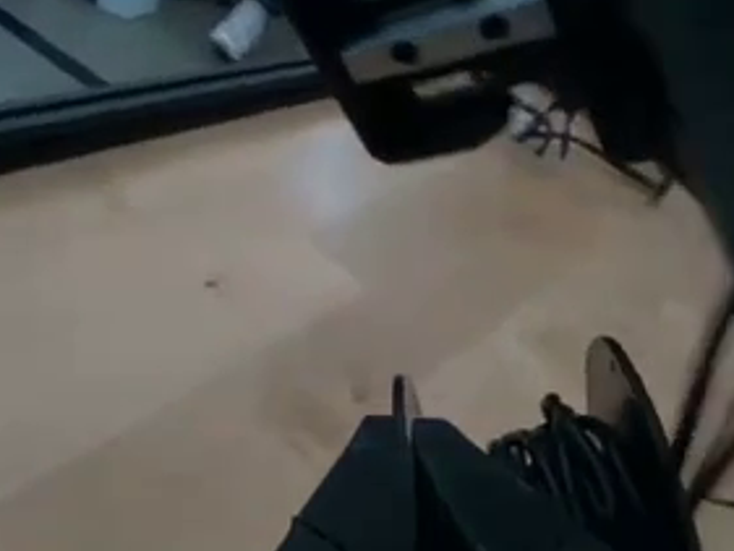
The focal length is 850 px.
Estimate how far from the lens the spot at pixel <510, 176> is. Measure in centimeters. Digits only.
49.2
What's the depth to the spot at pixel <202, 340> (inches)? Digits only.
11.4
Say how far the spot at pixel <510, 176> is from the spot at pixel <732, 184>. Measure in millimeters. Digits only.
378
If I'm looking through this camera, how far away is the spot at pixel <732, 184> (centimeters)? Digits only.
11.7
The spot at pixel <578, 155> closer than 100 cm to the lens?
yep
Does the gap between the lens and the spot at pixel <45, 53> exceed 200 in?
nope
